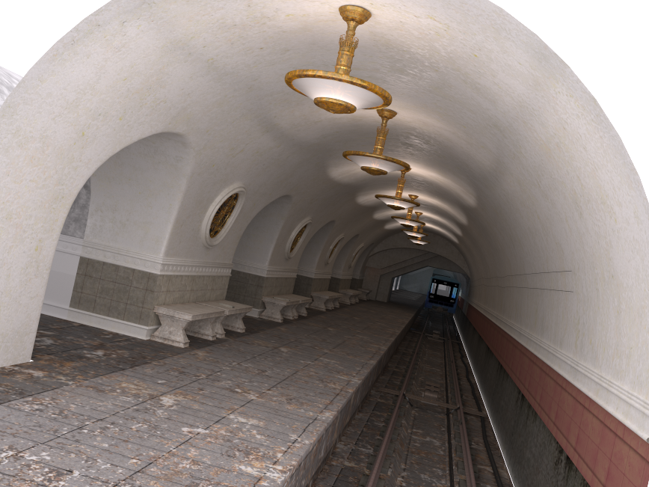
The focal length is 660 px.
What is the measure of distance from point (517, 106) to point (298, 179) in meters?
7.49

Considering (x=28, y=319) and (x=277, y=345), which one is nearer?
(x=28, y=319)

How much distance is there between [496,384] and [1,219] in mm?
11873

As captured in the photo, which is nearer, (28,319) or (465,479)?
(28,319)

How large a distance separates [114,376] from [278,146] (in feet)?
16.5

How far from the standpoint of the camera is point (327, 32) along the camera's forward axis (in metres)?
6.77

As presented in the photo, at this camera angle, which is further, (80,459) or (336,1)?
(336,1)

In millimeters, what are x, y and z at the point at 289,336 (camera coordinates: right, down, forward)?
(-709, 1890, 13483)

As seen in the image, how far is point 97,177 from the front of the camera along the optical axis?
975 cm

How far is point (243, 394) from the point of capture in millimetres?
7569

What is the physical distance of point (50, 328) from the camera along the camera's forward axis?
8999mm

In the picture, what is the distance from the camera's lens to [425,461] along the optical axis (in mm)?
10657

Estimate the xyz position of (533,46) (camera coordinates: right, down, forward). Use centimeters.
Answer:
(153, -145, 490)

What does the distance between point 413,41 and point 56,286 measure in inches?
258

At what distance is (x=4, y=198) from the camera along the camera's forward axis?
599cm

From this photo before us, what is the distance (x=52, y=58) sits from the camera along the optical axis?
5.46m

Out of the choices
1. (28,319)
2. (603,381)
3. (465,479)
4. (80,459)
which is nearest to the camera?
(80,459)

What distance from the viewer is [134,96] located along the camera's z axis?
6.78 metres

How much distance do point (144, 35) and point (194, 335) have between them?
601 centimetres

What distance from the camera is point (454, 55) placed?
6327mm

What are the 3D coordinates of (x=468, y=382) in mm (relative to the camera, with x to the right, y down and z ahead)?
(4270, 4128, 19653)

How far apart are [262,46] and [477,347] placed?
59.0 ft

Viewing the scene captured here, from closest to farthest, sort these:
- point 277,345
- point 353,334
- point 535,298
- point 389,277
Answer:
point 535,298 → point 277,345 → point 353,334 → point 389,277
